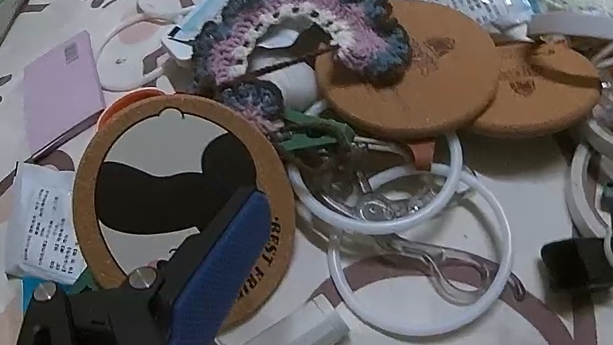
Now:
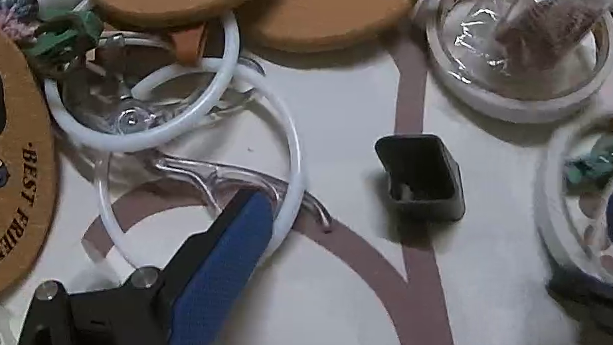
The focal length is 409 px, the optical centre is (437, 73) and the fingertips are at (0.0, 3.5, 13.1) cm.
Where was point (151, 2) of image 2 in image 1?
[391, 118]
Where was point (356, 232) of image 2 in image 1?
[542, 301]
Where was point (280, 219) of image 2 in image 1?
[491, 290]
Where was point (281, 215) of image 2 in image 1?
[492, 288]
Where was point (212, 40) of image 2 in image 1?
[438, 149]
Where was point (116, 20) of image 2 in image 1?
[357, 127]
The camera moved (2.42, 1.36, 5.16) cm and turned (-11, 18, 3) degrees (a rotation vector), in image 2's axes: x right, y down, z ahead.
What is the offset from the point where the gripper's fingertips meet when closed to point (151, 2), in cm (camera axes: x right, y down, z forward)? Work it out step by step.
Match in image 1: (391, 118)
Lens distortion: too large to triangulate
Depth by eye: about 11.6 cm
Right of the camera: about -10.0 cm
Down from the camera: about -2.5 cm
From the fingertips = (right, down, depth) - fingertips = (-10.0, -2.5, 11.6) - (0.0, 3.5, 13.1) = (-10.0, -6.0, -1.5) cm
Is that point where the fingertips would close? no
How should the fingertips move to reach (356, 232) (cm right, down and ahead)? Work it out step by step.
Match in image 1: (542, 301)
Lens distortion: too large to triangulate
Depth by eye: about 12.6 cm
Right of the camera: about -2.7 cm
Down from the camera: about 5.2 cm
From the fingertips = (right, down, depth) - fingertips = (-2.7, 5.2, 12.6) - (0.0, 3.5, 13.1) = (-2.7, 1.7, -0.5) cm
Is that point where the fingertips would close? maybe
